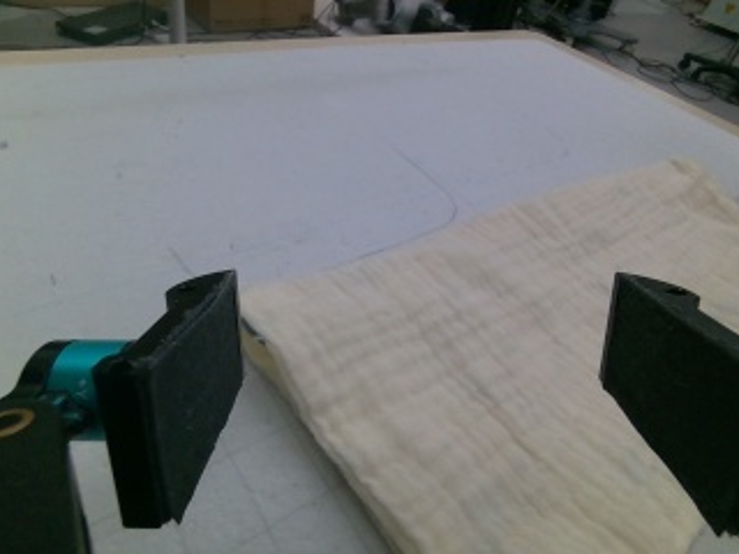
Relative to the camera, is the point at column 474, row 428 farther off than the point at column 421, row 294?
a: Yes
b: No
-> b
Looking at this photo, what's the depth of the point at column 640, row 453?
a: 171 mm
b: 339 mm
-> a
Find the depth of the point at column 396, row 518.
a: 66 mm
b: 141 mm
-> b
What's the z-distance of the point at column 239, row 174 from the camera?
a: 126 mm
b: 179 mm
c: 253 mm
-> c
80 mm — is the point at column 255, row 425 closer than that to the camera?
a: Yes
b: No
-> b
